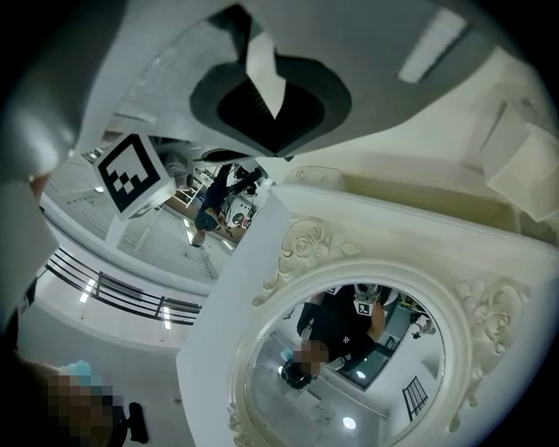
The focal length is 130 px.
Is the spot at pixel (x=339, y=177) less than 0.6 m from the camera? Yes
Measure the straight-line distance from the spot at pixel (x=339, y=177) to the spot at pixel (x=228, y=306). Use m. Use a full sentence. In the real scene, the spot at pixel (x=339, y=177) and the spot at pixel (x=228, y=306) are separated by 0.600 m, point to point.
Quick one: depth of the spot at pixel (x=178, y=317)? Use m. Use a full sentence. The distance between the lens and the spot at pixel (x=178, y=317) is 2.152 m.
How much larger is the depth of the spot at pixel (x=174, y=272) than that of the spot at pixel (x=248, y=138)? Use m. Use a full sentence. With the spot at pixel (x=248, y=138) set to zero depth, the spot at pixel (x=174, y=272) sits at 1.856 m.
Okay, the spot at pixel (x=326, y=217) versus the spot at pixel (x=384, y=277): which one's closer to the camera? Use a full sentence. In the depth comparison of the spot at pixel (x=326, y=217) and the spot at pixel (x=384, y=277), the closer one is the spot at pixel (x=384, y=277).
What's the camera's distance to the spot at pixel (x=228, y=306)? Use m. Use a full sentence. The distance between the lens and the spot at pixel (x=228, y=306) is 0.470 m.
